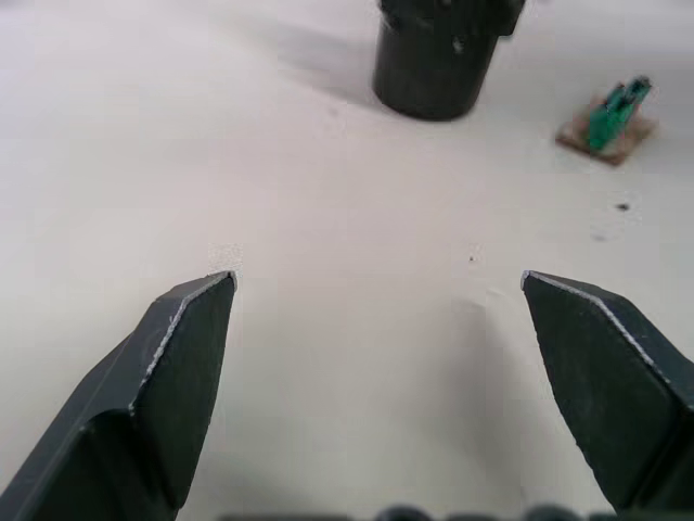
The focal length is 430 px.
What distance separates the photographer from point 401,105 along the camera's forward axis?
0.564 feet

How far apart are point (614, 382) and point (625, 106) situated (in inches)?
5.75

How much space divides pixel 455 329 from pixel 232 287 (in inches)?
2.23

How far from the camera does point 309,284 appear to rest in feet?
0.37

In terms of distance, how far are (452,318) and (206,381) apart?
0.06 meters

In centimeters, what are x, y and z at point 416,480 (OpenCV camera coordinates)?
(1.4, 4.4, 8.5)

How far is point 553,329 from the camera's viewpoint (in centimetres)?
8.7

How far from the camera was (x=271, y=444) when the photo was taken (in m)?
0.08

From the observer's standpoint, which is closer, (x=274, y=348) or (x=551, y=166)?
(x=274, y=348)

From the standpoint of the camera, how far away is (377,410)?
9.4 cm

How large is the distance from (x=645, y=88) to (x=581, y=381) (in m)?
0.16

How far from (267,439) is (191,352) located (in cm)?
2.6

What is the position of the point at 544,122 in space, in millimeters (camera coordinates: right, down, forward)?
(85, -58, 183)

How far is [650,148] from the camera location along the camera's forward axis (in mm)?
178

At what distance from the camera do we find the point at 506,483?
83 millimetres

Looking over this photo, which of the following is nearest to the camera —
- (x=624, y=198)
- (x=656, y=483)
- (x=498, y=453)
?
(x=656, y=483)

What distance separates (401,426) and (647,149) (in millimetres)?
164

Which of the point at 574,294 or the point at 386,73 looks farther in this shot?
the point at 386,73

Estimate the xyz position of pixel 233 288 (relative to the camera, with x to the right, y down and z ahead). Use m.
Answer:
(-0.026, 0.007, 0.099)

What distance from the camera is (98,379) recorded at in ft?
0.20

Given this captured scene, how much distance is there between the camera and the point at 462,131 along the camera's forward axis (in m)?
0.17

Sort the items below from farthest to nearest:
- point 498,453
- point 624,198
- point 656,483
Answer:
point 624,198 > point 498,453 > point 656,483

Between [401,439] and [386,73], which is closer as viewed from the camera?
[401,439]
